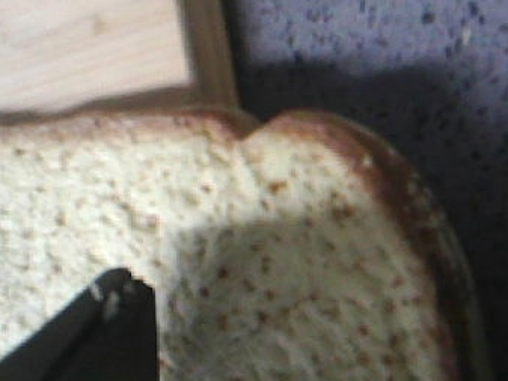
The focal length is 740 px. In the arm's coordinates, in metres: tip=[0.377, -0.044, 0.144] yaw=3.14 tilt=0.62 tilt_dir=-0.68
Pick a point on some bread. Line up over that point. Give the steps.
Bread: at (321, 356)
Going straight down, the gripper lands at: (343, 314)
Offset right in the image ≈ -0.004 m
Offset up in the image ≈ -0.007 m
Image right, in the arm's axes = (cos(yaw), sin(yaw)) = (cos(3.14), sin(3.14)) = (-1.000, 0.002)
Image up, in the arm's axes = (-sin(yaw), cos(yaw)) = (-0.002, -1.000)
Move = offset right * image right + offset up * image up = -0.004 * (-1.000, 0.002) + (-0.007) * (-0.002, -1.000) = (0.004, 0.007) m
Target = tip + move = (0.377, -0.044) + (0.004, 0.007) = (0.381, -0.037) m
Distance to move = sqrt(0.004^2 + 0.007^2) = 0.008 m
Lined up before the move (within 0.02 m)? 0.008 < 0.02, so yes
